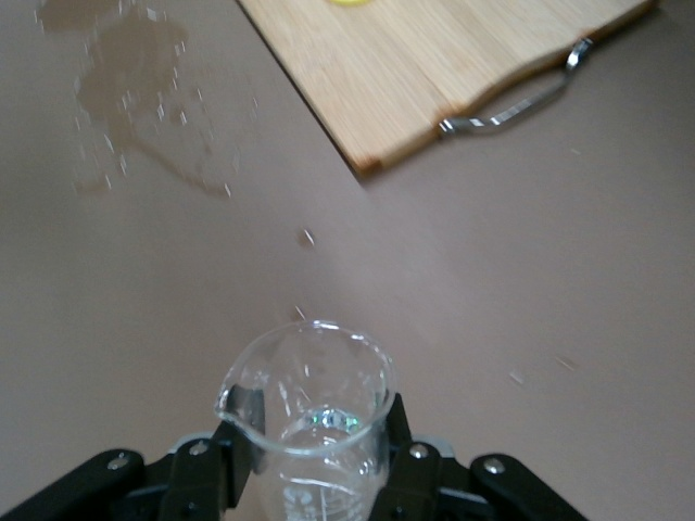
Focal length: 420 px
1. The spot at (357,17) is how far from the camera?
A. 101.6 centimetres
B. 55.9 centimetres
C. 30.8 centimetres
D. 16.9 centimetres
C
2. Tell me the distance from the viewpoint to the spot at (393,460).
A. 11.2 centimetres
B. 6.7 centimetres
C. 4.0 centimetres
A
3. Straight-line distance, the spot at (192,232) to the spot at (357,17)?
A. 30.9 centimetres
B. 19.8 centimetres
B
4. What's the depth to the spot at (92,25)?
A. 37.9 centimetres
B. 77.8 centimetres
A
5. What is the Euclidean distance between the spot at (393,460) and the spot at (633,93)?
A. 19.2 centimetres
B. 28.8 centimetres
B
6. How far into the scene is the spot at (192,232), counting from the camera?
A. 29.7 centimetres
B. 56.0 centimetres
A
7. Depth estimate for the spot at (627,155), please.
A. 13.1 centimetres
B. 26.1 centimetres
B
